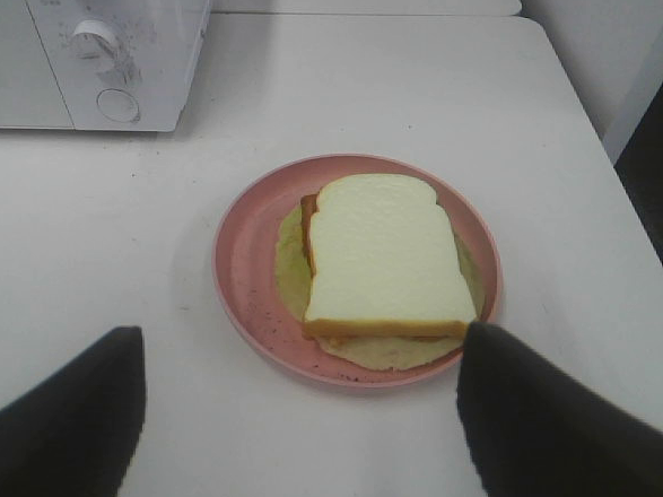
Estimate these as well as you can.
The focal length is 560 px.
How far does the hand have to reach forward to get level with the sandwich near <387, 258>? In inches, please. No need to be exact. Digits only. 10
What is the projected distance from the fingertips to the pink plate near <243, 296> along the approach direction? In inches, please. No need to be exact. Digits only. 11
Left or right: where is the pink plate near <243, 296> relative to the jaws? left
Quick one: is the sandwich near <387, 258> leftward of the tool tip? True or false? false
